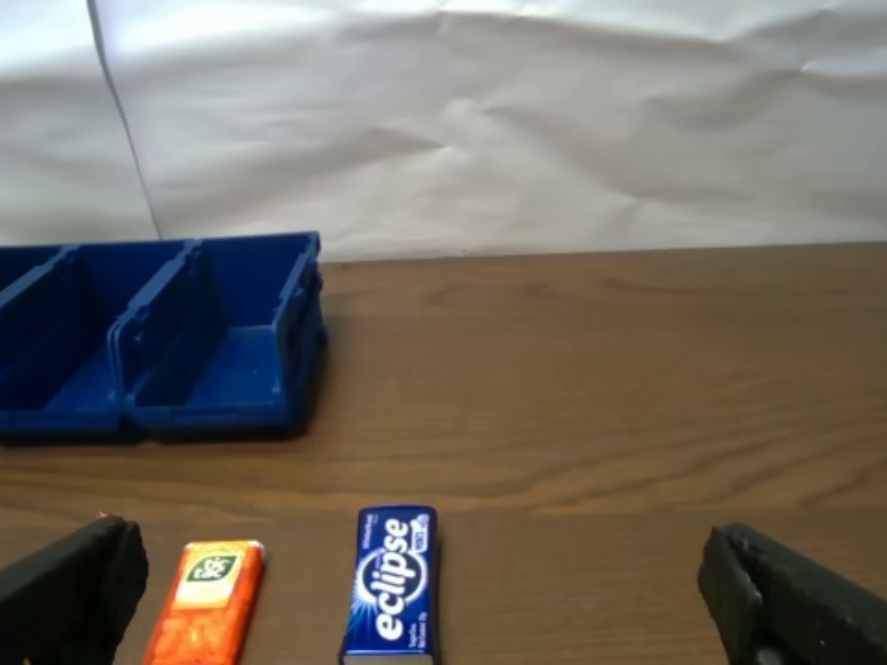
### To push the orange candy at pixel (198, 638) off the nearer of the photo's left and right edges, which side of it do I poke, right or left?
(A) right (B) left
A

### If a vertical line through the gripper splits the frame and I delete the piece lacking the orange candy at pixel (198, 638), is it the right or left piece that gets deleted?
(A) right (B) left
A

